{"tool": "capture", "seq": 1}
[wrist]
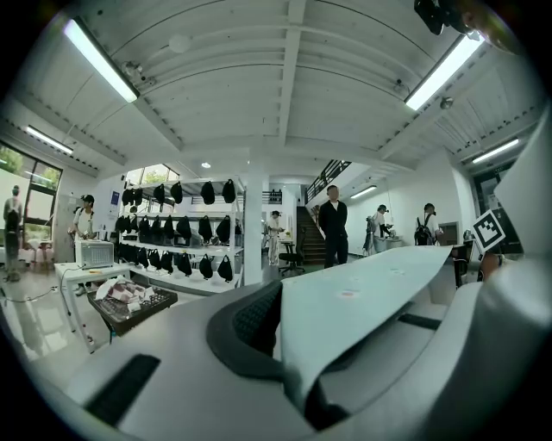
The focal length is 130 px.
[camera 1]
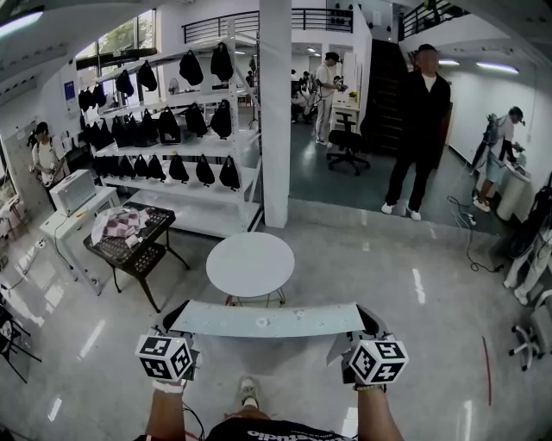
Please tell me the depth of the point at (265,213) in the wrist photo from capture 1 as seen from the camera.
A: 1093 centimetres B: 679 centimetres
B
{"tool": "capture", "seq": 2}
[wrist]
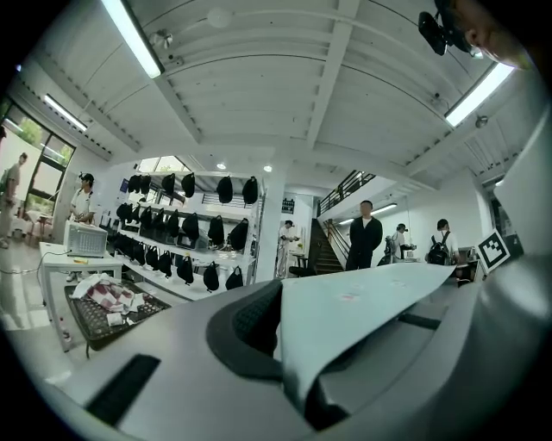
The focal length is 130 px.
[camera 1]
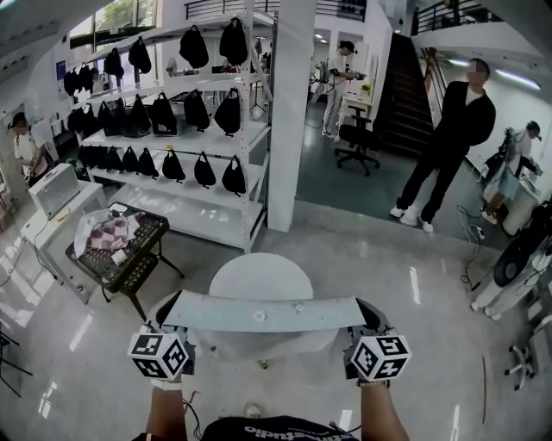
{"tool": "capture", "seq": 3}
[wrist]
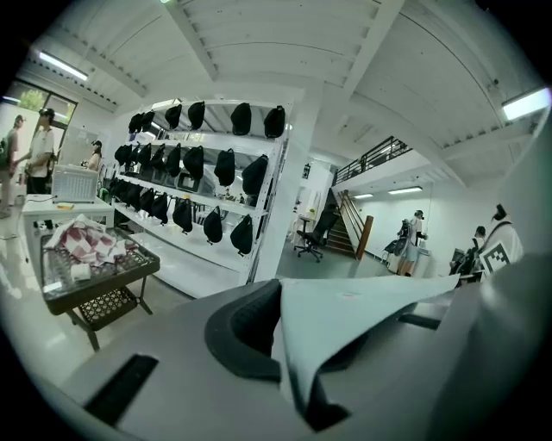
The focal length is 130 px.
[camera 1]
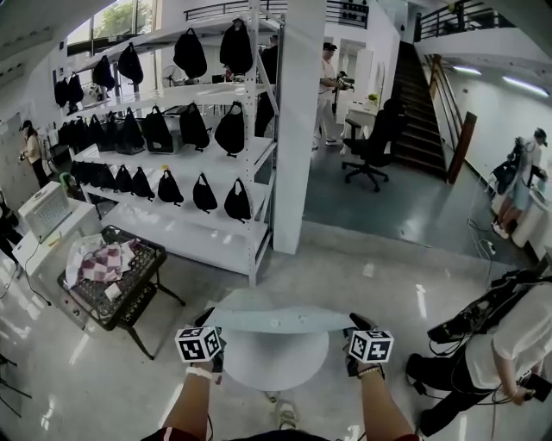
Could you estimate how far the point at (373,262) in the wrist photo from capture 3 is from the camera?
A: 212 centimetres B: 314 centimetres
B
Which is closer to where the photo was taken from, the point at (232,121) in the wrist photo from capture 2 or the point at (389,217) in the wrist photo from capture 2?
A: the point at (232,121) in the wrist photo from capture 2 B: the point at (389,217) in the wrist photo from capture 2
A
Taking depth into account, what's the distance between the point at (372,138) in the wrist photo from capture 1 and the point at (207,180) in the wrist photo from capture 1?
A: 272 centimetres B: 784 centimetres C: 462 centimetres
A
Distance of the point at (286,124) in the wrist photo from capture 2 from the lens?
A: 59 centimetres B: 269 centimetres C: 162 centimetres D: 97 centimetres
C
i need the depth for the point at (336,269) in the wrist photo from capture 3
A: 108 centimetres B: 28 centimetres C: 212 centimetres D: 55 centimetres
C
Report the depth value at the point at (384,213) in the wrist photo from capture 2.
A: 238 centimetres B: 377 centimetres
B
